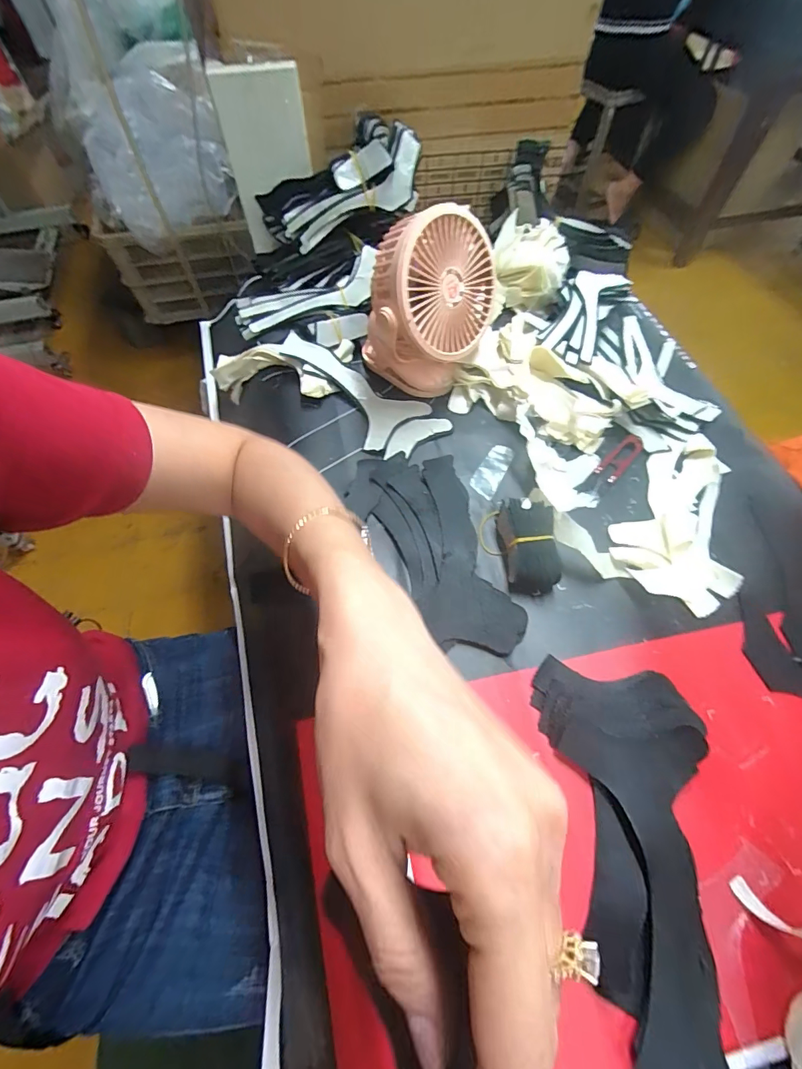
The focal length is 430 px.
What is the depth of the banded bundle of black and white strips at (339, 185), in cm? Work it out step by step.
Endpoints: (275, 243), (415, 133)
Real size: about 22.6 cm
Size in pixels = sqrt((415 - 275)^2 + (243 - 133)^2) = 178 px
Distance = focal length * real size / size in pixels = 430 * 22.6 / 178 = 54.6 cm
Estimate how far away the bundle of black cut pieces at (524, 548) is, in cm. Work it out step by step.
Endpoints: (517, 499), (534, 597)
Real size: about 8.9 cm
Size in pixels = sqrt((534 - 517)^2 + (597 - 499)^2) = 99 px
Distance = focal length * real size / size in pixels = 430 * 8.9 / 99 = 38.7 cm
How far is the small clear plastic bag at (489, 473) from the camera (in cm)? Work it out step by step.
Endpoints: (505, 446), (478, 495)
Real size: about 5.8 cm
Size in pixels = sqrt((505 - 478)^2 + (495 - 446)^2) = 56 px
Distance = focal length * real size / size in pixels = 430 * 5.8 / 56 = 44.5 cm
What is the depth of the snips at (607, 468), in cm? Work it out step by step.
Endpoints: (638, 438), (588, 494)
Real size: about 7.6 cm
Size in pixels = sqrt((638 - 588)^2 + (494 - 438)^2) = 75 px
Distance = focal length * real size / size in pixels = 430 * 7.6 / 75 = 43.6 cm
